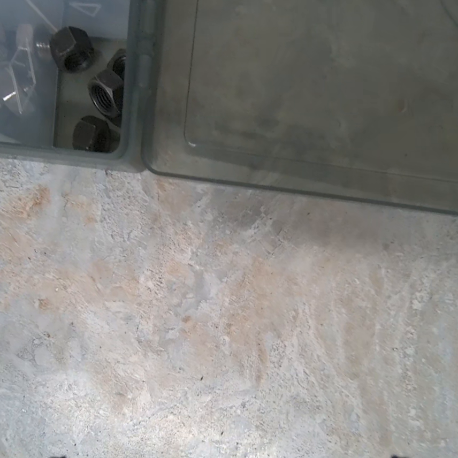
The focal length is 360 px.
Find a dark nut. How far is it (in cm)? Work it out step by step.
Position in the image: (70, 42)
Edge pixels: (53, 57), (90, 40)
Size in pixels = √((90 − 53)² + (57 − 40)²) = 41 px
Actual size ≈ 2.2 cm
Depth = focal length × actual size / size in pixels = 360 × 2.2 / 41 = 19.3 cm
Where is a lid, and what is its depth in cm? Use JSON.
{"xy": [356, 53], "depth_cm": 20.3}
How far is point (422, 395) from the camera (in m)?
0.211
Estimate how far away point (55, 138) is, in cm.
22.4
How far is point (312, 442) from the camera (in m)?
0.219
